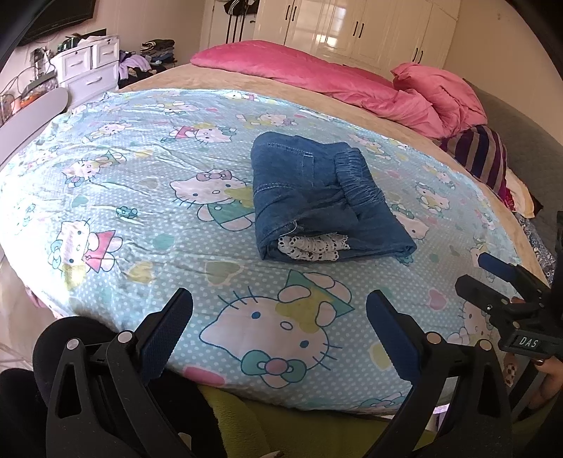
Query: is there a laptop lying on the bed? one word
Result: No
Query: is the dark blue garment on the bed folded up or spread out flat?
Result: Folded up
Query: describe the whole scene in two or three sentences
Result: A dark blue garment lies on a bed covered with a light blue cartoon-cat sheet, with a bunched pink cover along the far side. Black gripper fingers reach in from the bottom edge, and another black gripper device is visible at the right with a hand by it. Pale cabinets stand along the back, and there is a small white drawer unit at the left.
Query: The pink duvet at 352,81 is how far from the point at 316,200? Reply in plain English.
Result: About 87.2 cm.
